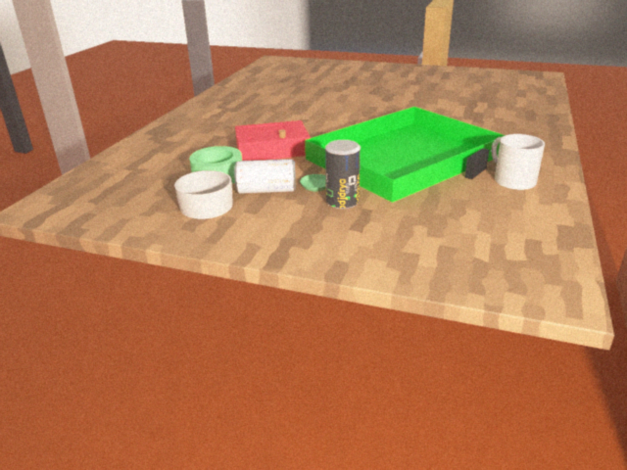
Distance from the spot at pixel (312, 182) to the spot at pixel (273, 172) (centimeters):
10.6
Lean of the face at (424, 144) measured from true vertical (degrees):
90
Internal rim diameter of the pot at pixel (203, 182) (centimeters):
10.5
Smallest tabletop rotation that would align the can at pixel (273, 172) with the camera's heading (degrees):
89
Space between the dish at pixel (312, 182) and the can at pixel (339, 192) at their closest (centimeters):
2.9
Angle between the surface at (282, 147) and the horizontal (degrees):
90
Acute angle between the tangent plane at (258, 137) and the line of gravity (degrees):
89
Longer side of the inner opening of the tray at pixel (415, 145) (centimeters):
36.1
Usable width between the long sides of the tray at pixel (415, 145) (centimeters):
28.2
